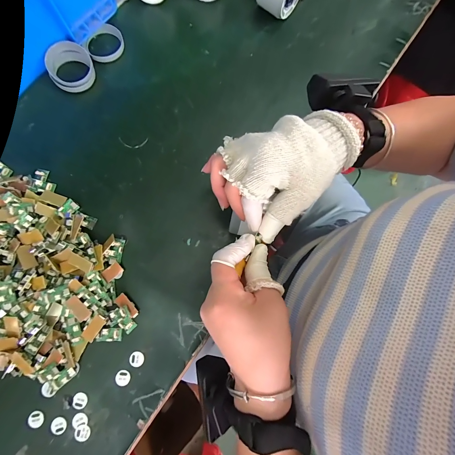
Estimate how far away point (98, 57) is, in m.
0.365
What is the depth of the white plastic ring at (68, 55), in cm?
35.0
